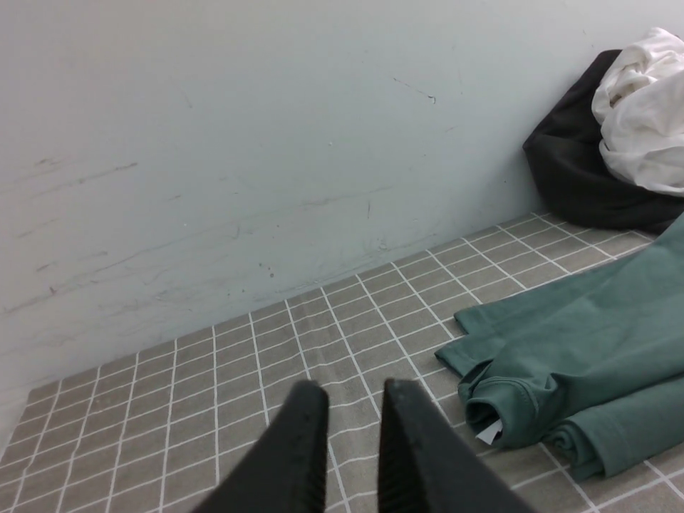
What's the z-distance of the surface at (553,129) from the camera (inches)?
28.8 inches
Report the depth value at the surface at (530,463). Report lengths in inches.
17.2 inches
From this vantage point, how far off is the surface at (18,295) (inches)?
29.0 inches
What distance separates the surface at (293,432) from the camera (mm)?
93 millimetres
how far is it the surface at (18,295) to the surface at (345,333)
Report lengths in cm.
37.8 centimetres
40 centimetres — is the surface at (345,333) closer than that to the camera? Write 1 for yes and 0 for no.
0
